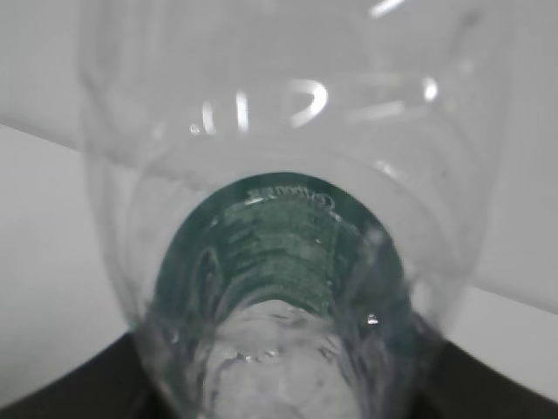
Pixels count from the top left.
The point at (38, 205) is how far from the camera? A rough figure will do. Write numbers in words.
forty-one centimetres

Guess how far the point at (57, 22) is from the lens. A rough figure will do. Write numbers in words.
forty-six centimetres

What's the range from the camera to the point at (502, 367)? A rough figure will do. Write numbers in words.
thirty-four centimetres

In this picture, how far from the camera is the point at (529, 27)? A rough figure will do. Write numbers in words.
thirty-six centimetres

